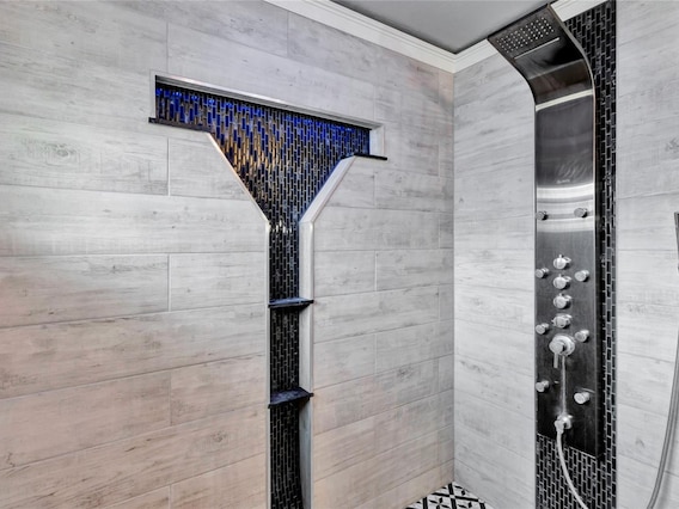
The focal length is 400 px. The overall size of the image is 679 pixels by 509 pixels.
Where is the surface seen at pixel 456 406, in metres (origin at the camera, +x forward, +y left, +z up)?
(2.19, -0.63, -0.83)

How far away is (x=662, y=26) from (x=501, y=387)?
61.5 inches

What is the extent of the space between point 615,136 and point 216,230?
1.53 metres

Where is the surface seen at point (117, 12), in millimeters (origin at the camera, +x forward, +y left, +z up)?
(1232, 699, 762)

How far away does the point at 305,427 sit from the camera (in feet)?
5.54

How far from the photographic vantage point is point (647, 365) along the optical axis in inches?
57.8

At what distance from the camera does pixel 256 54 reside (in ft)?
4.94

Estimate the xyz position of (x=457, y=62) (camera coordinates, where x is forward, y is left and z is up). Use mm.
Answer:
(2134, -619, 1014)

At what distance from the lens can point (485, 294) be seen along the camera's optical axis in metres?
2.03

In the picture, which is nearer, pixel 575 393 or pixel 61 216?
pixel 61 216

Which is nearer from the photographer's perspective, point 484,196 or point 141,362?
point 141,362

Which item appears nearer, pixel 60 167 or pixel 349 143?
pixel 60 167

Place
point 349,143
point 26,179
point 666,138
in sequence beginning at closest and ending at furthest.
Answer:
point 26,179 < point 666,138 < point 349,143

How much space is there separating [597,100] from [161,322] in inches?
71.6

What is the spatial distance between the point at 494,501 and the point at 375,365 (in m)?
0.92

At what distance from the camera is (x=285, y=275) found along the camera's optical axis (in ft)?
5.46

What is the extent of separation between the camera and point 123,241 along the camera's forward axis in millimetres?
1247

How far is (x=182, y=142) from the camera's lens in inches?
53.0

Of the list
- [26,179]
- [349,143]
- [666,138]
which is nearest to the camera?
[26,179]

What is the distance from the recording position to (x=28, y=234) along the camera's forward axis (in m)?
1.10

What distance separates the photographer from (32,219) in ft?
3.63

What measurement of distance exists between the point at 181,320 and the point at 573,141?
1643 mm

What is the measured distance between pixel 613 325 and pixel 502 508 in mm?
1065
